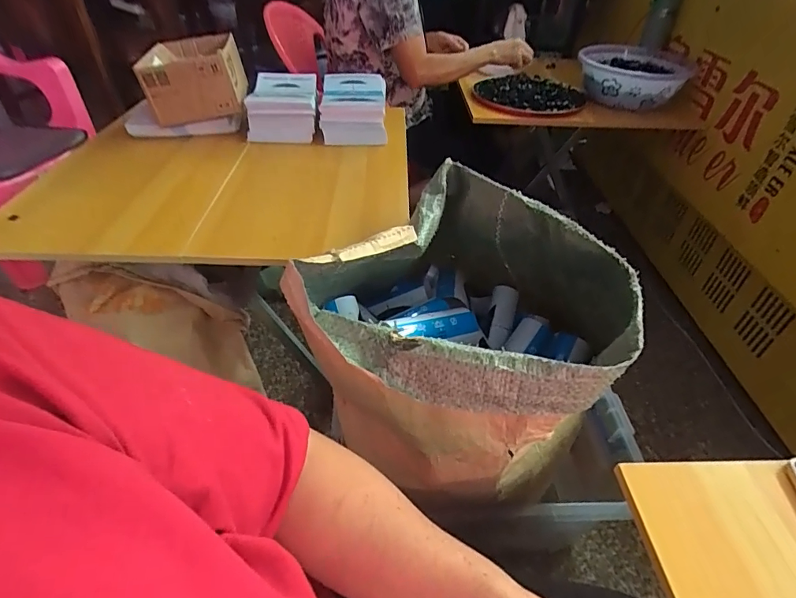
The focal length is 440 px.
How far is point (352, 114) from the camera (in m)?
0.866
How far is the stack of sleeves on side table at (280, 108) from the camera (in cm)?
86.7
